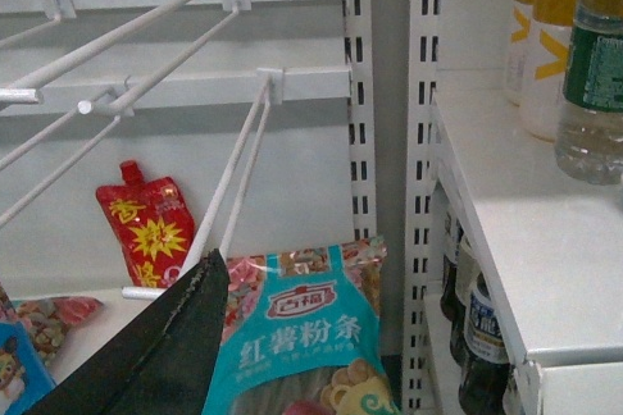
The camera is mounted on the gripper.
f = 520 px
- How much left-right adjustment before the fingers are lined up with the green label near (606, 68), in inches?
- Right 5.4 inches
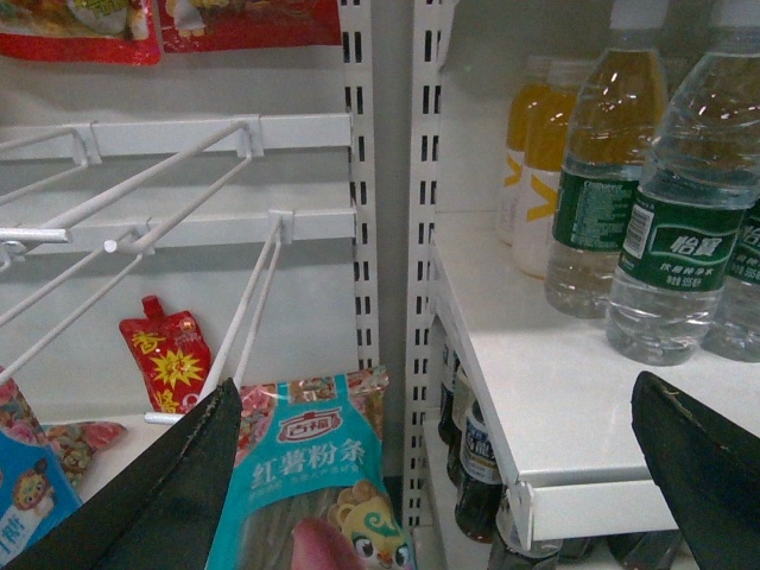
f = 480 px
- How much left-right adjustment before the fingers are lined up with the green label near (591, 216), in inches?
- Right 5.4 inches
